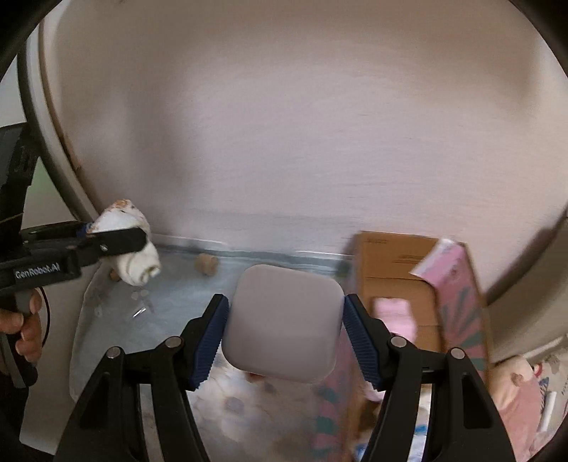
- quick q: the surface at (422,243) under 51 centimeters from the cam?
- Yes.
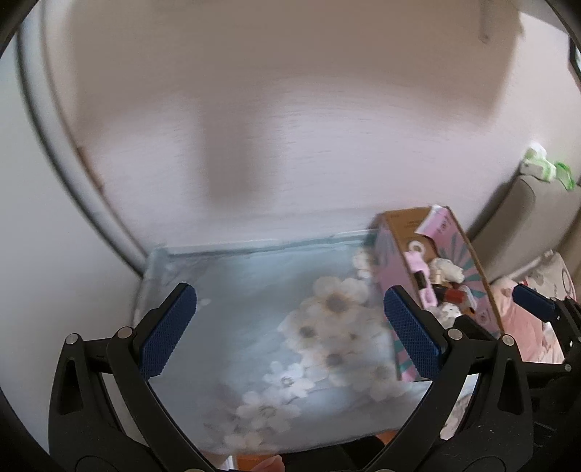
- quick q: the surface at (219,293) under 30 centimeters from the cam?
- No.
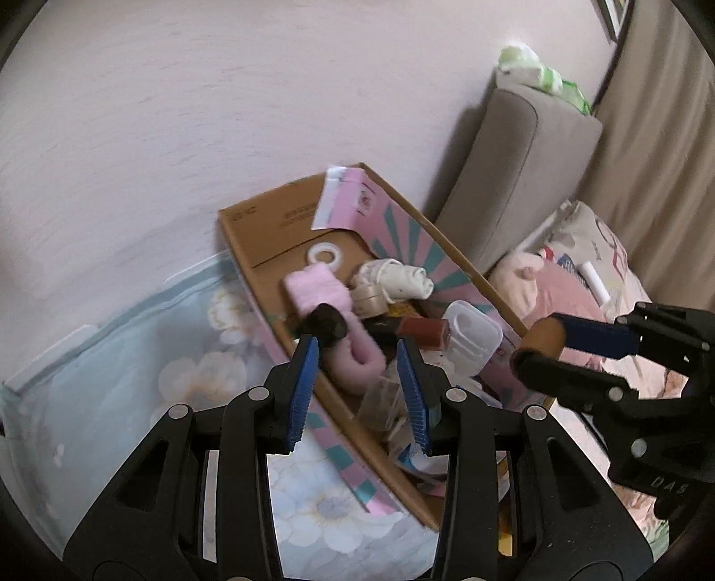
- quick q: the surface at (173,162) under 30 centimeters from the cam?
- Yes.
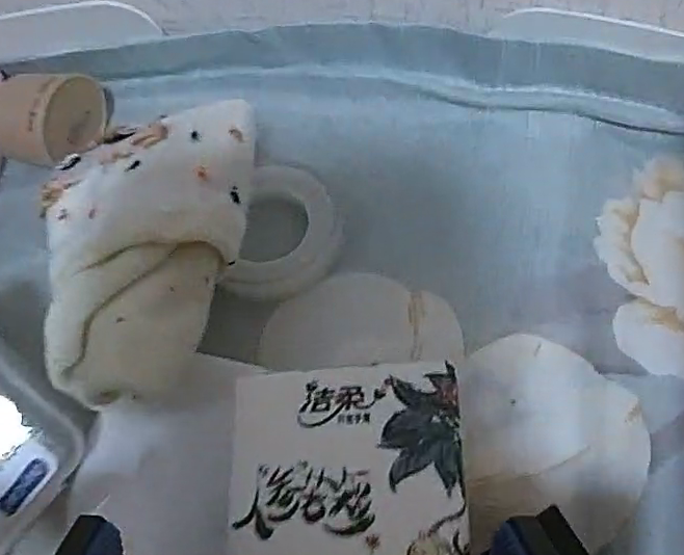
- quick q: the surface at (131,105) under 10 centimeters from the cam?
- No.
